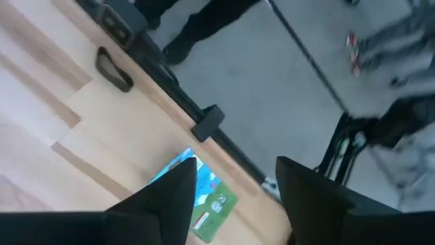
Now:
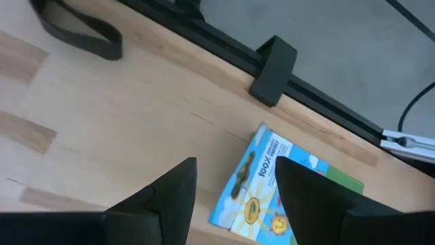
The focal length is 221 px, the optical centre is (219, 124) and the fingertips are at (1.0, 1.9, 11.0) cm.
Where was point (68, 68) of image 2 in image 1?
[100, 89]
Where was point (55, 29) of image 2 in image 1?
[101, 69]
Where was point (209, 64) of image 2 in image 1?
[173, 109]
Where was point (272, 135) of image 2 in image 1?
[193, 155]
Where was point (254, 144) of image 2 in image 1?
[181, 156]
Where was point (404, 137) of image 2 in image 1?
[275, 184]
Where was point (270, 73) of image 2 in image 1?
[205, 123]
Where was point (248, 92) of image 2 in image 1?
[190, 130]
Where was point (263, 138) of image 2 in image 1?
[187, 155]
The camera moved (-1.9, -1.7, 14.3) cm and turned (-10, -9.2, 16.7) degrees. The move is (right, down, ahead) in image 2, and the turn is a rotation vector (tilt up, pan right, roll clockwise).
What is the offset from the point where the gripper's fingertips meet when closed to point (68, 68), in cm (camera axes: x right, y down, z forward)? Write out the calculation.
In image 1: (100, 89)
Lens distortion: small
With the camera's turn undone = (100, 89) rotated by (10, 9.2, -16.7) degrees = (129, 82)
Shift in x = 129 - 68 = 61 px
Pixels from centre = 129 - 219 = -90 px
Depth = (focal length · move right - pixels from centre · move ahead) / shift = (221 · (-1.9) - (-90) · 14.3) / 61 = (-419.9 - (-1287)) / 61 = 867.1 / 61 = 14.2 cm
Right of the camera = (x - centre x) · depth / focal length = (68 - 219) · 14.2 / 221 = -9.7 cm
Down from the camera = (y - centre y) · depth / focal length = (68 - 124) · 14.2 / 221 = -3.6 cm
From the fingertips = (right, down, depth) - fingertips = (-9.7, -3.6, 14.2) - (1.0, 1.9, 11.0) = (-10.7, -5.5, 3.2) cm
Would the fingertips close on that exact spot? no
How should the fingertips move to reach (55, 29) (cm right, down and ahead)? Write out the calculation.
In image 1: (101, 69)
Lens distortion: small
With the camera's turn undone = (101, 69) rotated by (10, 9.2, -16.7) degrees = (123, 63)
Shift in x = 123 - 55 = 68 px
Pixels from centre = 123 - 219 = -96 px
Depth = (focal length · move right - pixels from centre · move ahead) / shift = (221 · (-1.9) - (-96) · 14.3) / 68 = (-419.9 - (-1372.8)) / 68 = 952.9 / 68 = 14.0 cm
Right of the camera = (x - centre x) · depth / focal length = (55 - 219) · 14.0 / 221 = -10.4 cm
Down from the camera = (y - centre y) · depth / focal length = (29 - 124) · 14.0 / 221 = -6.0 cm
From the fingertips = (right, down, depth) - fingertips = (-10.4, -6.0, 14.0) - (1.0, 1.9, 11.0) = (-11.4, -7.9, 3.0) cm
Would the fingertips close on that exact spot? no
